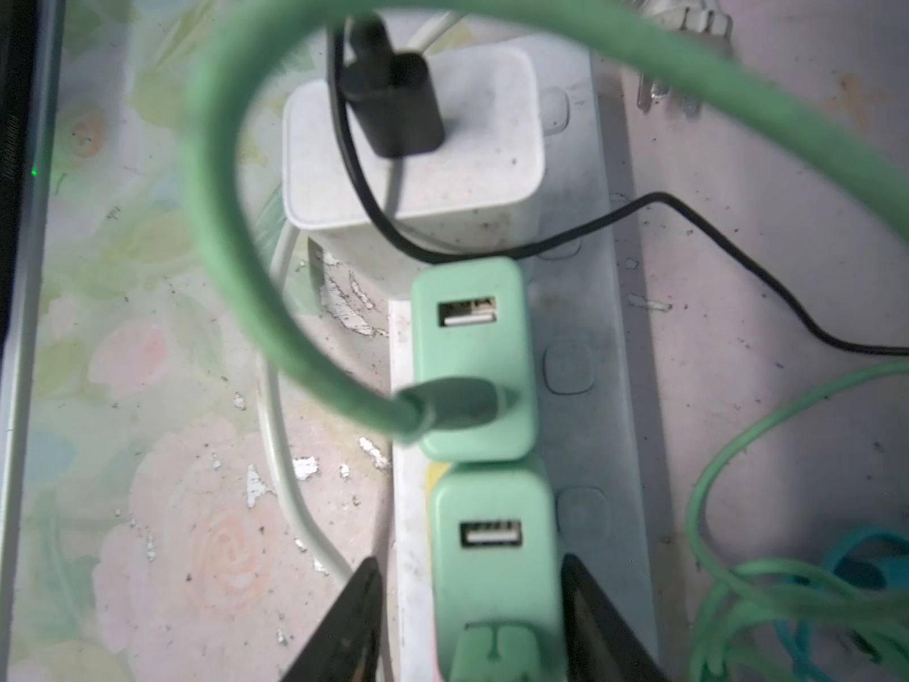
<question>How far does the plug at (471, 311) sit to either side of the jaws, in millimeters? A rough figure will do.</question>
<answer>right 3</answer>
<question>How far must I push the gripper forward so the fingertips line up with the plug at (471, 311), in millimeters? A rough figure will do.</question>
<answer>15</answer>
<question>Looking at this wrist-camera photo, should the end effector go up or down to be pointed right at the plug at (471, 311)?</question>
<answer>up</answer>
